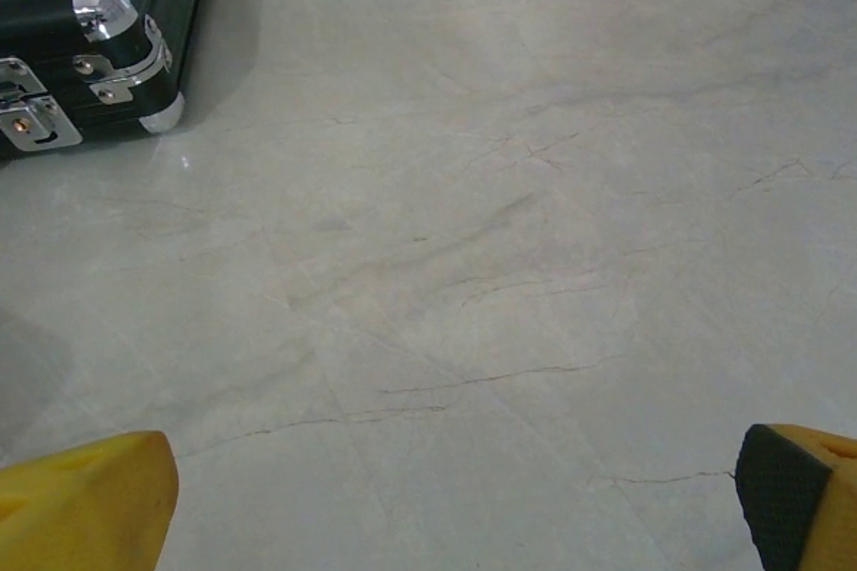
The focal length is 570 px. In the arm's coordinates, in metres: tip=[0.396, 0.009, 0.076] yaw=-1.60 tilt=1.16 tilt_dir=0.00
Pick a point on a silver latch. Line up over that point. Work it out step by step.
Silver latch: at (28, 114)
Spot straight below the gripper: (475, 551)
Gap right in the picture ~ -0.169 m
Gap up in the picture ~ 0.149 m
Picture right, in the arm's axes = (cos(yaw), sin(yaw)) = (cos(-1.60), sin(-1.60)) = (-0.029, -1.000)
Picture up, in the arm's axes = (-sin(yaw), cos(yaw)) = (1.000, -0.029)
Move = gap right * picture right + gap up * picture up = -0.169 * (-0.029, -1.000) + 0.149 * (1.000, -0.029) = (0.154, 0.165) m
New position = tip + move = (0.396, 0.009) + (0.154, 0.165) = (0.550, 0.174) m
Length of the move = sqrt(0.154**2 + 0.165**2) = 0.226 m
Lined up before moving (within 0.02 m)? 0.226 >= 0.02, so no
